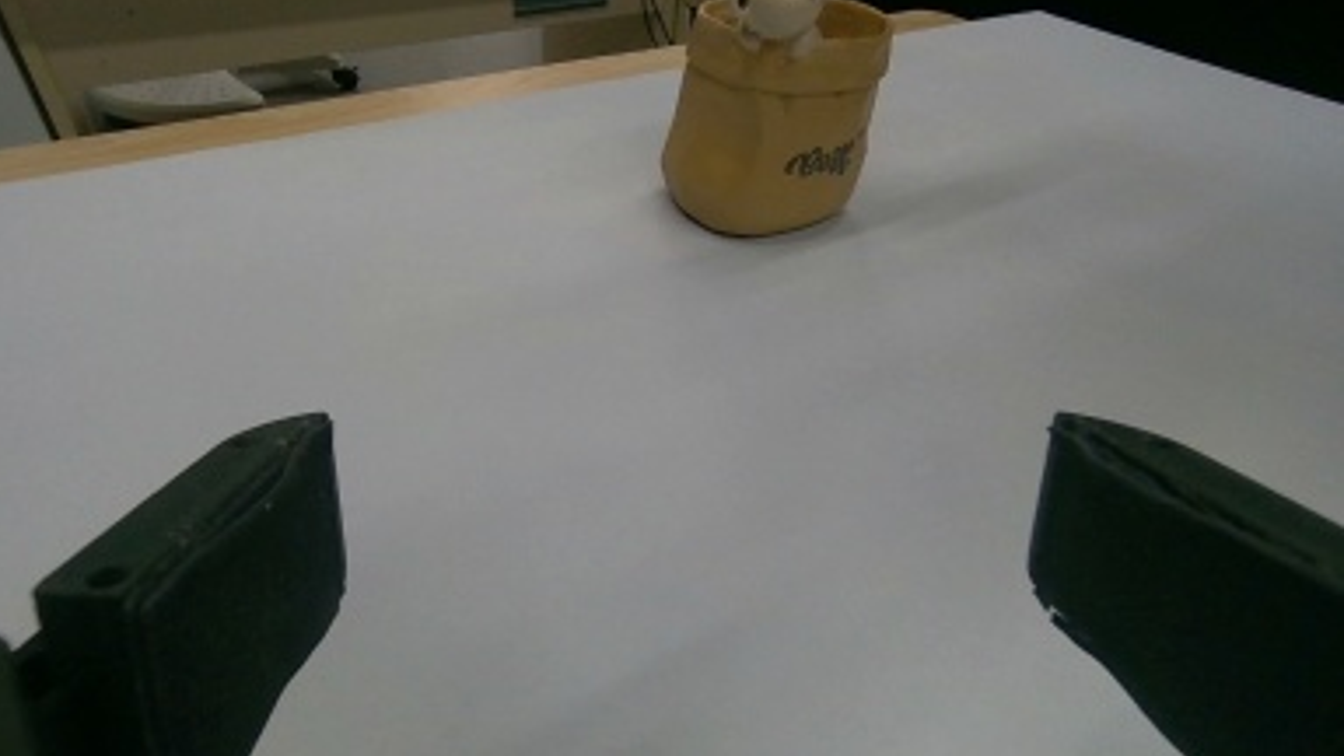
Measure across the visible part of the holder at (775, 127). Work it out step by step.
Actual size ≈ 7.7 cm
Edge pixels: (679, 93), (867, 135)
Apparent size = √((867 − 679)² + (135 − 93)²) = 193 px
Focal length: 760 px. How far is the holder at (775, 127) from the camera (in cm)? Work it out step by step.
Depth = focal length × actual size ÷ apparent size = 760 × 7.7 ÷ 193 = 30.3 cm
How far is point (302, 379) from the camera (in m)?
0.238
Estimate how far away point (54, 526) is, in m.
0.192
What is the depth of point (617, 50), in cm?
168.5
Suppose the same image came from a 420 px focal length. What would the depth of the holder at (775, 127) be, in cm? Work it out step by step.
Depth = focal length × actual size ÷ apparent size = 420 × 7.7 ÷ 193 = 16.8 cm
